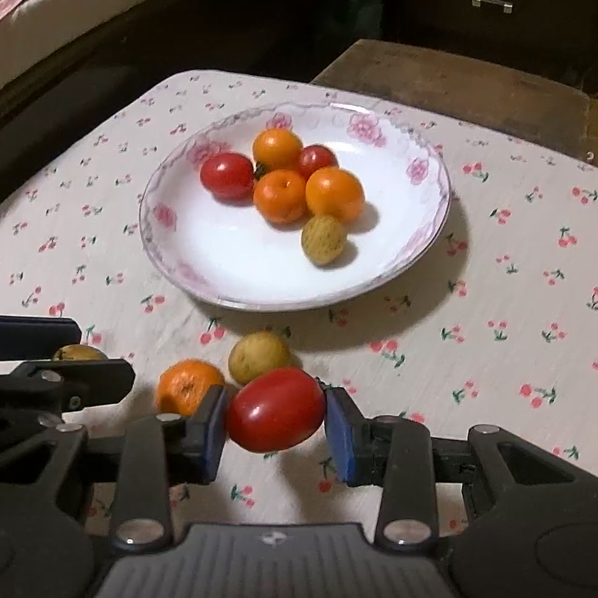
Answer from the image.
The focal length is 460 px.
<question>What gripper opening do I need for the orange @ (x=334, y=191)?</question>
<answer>about 3.5 cm</answer>
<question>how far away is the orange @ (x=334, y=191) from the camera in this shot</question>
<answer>about 25.3 cm</answer>
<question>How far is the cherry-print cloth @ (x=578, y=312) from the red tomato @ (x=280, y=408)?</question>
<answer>about 18.7 cm</answer>
